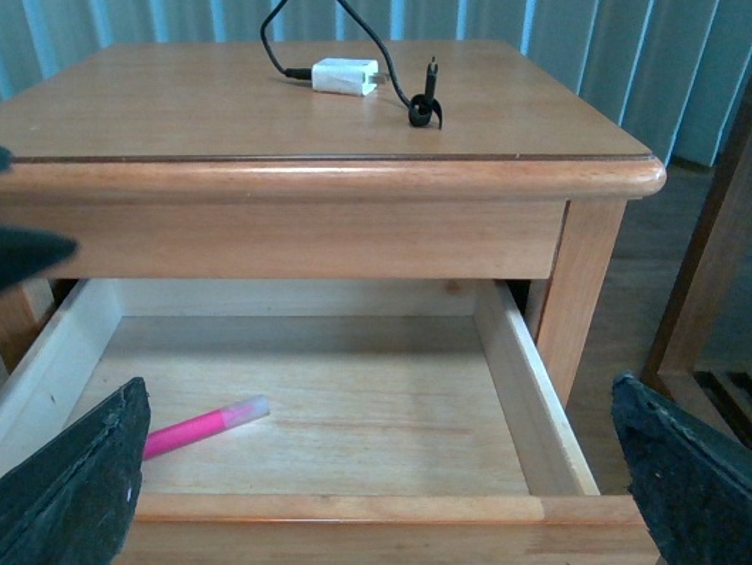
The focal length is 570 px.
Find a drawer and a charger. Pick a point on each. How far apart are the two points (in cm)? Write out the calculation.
Drawer: pixel (297, 507), depth ~ 24.6 cm
Charger: pixel (346, 76), depth ~ 46.1 cm
Difference across the image ~ 26.1 cm
Depth difference = 46.1 - 24.6 = 21.5 cm
Straight-line distance = sqrt(difference across the image**2 + depth difference**2) = sqrt(26.1**2 + 21.5**2) = 33.8 cm
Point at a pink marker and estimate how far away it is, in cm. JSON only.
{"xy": [203, 427], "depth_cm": 41.6}
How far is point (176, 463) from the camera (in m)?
0.40
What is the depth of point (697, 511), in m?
0.08
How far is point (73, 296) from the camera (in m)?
0.45
